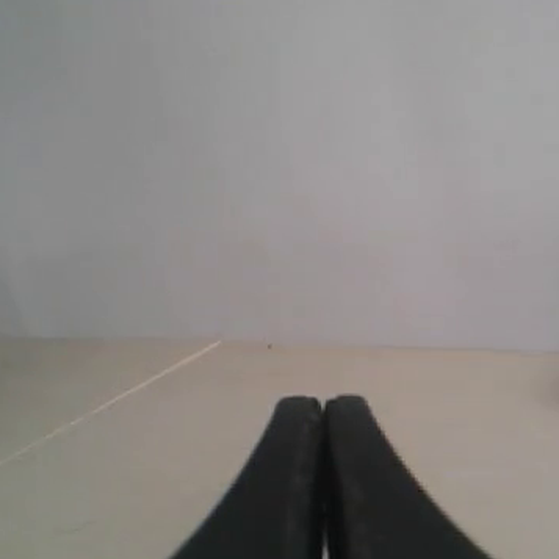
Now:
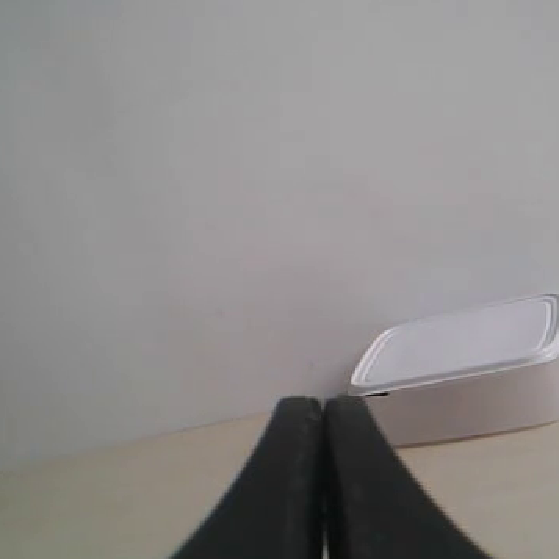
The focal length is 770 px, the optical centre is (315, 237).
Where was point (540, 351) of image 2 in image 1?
out of view
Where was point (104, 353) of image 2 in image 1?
[386, 259]
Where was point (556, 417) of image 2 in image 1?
out of view
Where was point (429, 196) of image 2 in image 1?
out of view
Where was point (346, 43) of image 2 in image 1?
out of view
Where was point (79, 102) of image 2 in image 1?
[411, 9]
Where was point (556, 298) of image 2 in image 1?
out of view
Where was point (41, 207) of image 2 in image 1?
[355, 110]
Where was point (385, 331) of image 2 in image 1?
out of view
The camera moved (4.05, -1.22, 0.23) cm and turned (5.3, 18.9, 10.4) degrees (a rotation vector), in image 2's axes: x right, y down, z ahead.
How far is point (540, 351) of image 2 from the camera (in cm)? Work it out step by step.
Match in image 1: out of view, so can't triangulate
Depth ≈ 62.4 cm
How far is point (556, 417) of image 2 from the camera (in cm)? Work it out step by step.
Match in image 1: out of view, so can't triangulate
Depth ≈ 63.6 cm
